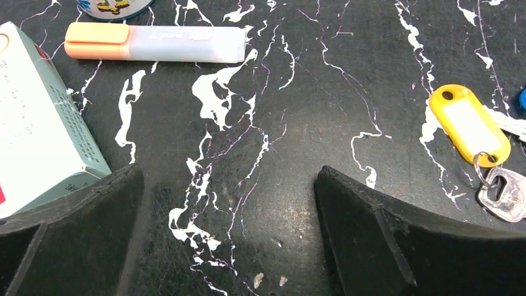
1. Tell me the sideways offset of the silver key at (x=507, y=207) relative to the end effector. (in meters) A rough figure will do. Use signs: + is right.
0.13
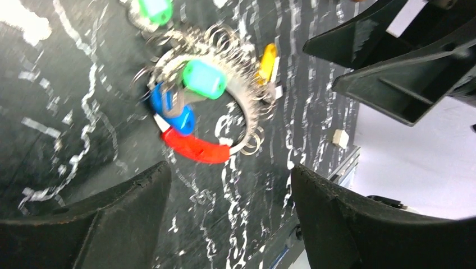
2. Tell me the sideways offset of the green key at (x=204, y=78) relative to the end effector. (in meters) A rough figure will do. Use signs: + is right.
-0.02
